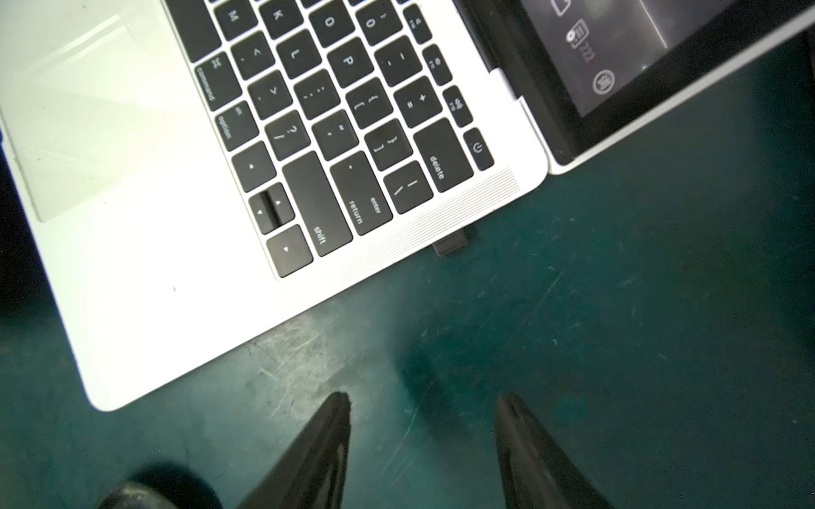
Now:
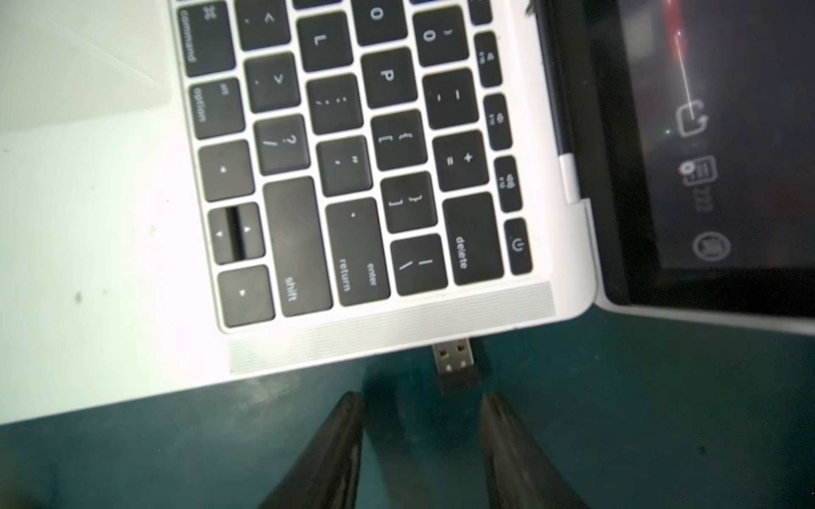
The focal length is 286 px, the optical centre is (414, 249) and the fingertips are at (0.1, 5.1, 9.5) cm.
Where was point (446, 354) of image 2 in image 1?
[445, 245]
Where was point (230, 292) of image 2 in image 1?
[277, 251]
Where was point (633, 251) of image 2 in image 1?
[562, 117]
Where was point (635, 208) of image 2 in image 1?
[551, 84]
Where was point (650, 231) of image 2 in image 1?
[566, 95]
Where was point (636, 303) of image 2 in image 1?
[578, 154]
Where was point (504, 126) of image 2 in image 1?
[442, 66]
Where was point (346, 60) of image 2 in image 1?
[317, 60]
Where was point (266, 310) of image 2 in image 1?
[306, 256]
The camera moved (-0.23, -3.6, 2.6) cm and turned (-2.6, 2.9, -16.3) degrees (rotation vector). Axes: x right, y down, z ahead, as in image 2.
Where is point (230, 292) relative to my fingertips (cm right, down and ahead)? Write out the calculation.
Match in image 1: (277, 251)
Lens distortion: small
Without the rotation = (277, 251) rotated by (2.6, -2.9, 16.3) degrees = (265, 196)
Shift in y = 196 - 292 = -96 px
Pixels from centre = 196 - 249 = -53 px
Depth = (focal length * move down - pixels from centre * move ahead) / shift = (286 * (-3.6) - (-53) * 2.6) / (-96) = (-1029.6 - (-137.8)) / (-96) = -891.8 / (-96) = 9.3 cm
Right of the camera = (x - centre x) * depth / focal length = (230 - 414) * 9.3 / 286 = -6.0 cm
Down from the camera = (y - centre y) * depth / focal length = (292 - 249) * 9.3 / 286 = 1.4 cm
Offset = (right, down, depth) - fingertips = (-6.0, 1.4, 9.3) - (0.1, 5.1, 9.5) = (-6.1, -3.7, -0.2) cm
Would the fingertips close on that exact spot? no
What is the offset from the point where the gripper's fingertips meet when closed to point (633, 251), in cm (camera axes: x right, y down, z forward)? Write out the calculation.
Match in image 1: (562, 117)
Lens distortion: small, but non-square pixels can throw off triangulation
Depth: about 8.2 cm
Right of the camera = (x - centre x) * depth / focal length = (633 - 414) * 8.2 / 286 = 6.3 cm
Down from the camera = (y - centre y) * depth / focal length = (251 - 249) * 8.2 / 286 = 0.1 cm
Offset = (right, down, depth) - fingertips = (6.3, 0.1, 8.2) - (0.1, 5.1, 9.5) = (6.2, -5.0, -1.3) cm
Would the fingertips close on that exact spot? no
